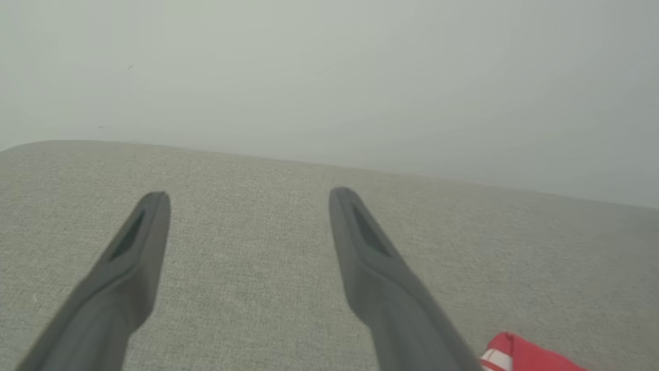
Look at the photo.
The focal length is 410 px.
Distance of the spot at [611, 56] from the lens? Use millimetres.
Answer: Around 595 millimetres
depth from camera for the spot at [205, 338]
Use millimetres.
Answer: Around 237 millimetres
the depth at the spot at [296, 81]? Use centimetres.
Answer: Around 60.2 centimetres
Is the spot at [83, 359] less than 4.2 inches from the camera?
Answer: Yes
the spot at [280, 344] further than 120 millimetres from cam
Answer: Yes
